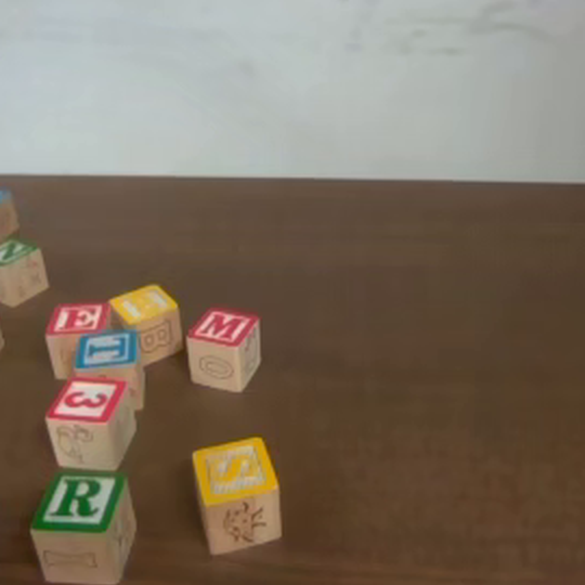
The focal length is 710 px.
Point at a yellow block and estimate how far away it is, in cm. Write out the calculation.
Pixel: (235, 469)
Edge pixels: (199, 478), (268, 463)
Size in pixels = √((268 - 199)² + (478 - 463)²) = 71 px
Real size ≈ 2.9 cm
Distance = focal length × real size / size in pixels = 710 × 2.9 / 71 = 29.0 cm
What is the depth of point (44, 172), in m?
0.646
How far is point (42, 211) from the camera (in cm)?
57.7
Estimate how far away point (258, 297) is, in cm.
46.0
